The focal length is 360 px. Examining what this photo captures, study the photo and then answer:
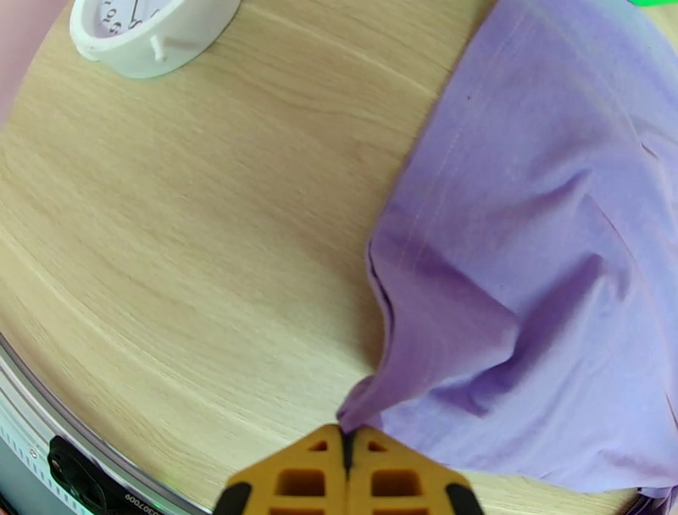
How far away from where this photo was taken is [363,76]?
0.463 ft

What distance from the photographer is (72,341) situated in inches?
6.33

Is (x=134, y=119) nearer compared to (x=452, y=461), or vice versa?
(x=134, y=119)

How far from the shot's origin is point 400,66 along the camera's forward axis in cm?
14.0

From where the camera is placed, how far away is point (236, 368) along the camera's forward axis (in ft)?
0.530

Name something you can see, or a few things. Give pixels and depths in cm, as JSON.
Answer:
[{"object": "shirt", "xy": [525, 255], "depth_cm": 15.2}]

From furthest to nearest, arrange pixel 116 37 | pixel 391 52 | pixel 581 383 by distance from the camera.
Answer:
pixel 581 383
pixel 391 52
pixel 116 37

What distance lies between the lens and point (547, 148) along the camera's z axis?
144mm

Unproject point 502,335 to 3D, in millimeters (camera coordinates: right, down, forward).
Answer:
(73, 33, 151)

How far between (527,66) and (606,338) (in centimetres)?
15.4

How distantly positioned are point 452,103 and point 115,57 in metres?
0.154

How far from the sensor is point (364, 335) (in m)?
0.159

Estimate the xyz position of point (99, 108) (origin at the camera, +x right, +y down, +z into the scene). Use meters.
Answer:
(-0.132, -0.084, 0.141)

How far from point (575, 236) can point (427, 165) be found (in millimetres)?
85

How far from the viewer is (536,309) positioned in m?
0.156

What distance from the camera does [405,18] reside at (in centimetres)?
13.6

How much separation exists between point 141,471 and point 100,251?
0.486 ft
